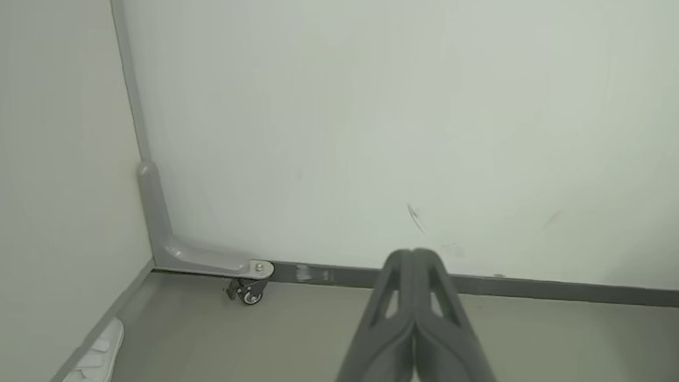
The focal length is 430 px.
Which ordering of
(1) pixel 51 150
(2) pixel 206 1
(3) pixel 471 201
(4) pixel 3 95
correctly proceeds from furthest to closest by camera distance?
(3) pixel 471 201
(2) pixel 206 1
(1) pixel 51 150
(4) pixel 3 95

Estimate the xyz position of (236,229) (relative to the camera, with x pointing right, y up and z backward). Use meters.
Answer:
(-0.182, -0.071, -0.815)

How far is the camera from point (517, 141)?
2.203 ft

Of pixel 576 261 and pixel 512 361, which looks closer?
pixel 512 361

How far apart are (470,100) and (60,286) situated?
60.6 centimetres

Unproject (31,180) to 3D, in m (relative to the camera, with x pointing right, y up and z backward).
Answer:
(-0.334, 0.012, -0.525)

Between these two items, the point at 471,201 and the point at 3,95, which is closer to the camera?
the point at 3,95

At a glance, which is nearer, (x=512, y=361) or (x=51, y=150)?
(x=51, y=150)

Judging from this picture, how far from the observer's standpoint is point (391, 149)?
0.707 m

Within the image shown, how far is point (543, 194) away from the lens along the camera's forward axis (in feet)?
2.326

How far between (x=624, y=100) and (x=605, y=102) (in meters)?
0.030

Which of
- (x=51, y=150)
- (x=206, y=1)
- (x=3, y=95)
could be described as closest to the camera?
(x=3, y=95)

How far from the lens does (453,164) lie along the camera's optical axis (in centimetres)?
70.5

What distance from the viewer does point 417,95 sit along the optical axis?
2.164ft

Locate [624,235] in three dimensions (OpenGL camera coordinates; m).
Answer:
(0.535, -0.084, -0.729)

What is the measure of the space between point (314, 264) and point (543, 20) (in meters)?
0.573

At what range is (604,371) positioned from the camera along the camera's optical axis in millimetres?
661

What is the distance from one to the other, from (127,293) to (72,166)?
234 millimetres

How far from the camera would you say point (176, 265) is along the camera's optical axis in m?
0.780

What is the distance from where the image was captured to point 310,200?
771 mm

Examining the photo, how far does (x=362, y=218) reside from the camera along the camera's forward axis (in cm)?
77.7

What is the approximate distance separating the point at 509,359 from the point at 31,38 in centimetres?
78.2

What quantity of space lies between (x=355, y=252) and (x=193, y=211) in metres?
0.293
